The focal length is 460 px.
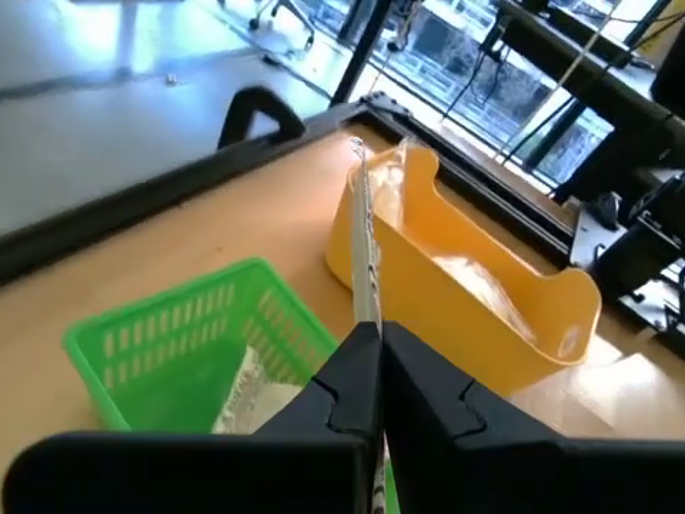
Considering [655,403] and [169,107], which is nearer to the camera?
[655,403]

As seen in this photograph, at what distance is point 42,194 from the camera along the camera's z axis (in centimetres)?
138.1

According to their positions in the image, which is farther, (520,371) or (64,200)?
(64,200)

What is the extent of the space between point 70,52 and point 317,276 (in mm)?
2144

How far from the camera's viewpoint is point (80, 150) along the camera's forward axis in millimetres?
1580

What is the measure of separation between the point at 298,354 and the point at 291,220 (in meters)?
0.158

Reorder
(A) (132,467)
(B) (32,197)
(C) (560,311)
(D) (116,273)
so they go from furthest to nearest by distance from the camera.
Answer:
(B) (32,197)
(C) (560,311)
(D) (116,273)
(A) (132,467)

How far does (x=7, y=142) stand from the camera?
146.3 cm

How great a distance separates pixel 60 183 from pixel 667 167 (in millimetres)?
1586

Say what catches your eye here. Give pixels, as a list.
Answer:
- yellow tray (471, 286)

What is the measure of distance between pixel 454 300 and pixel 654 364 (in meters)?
0.326

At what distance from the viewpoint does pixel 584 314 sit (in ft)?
1.157

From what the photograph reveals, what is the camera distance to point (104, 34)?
7.083 feet

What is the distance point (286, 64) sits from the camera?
9.162 ft

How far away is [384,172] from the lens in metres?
0.356

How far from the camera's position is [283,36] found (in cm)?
307.1

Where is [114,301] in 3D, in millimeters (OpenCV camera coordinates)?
(-136, 27, 271)

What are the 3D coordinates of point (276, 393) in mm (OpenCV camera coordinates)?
(-34, 70, 237)
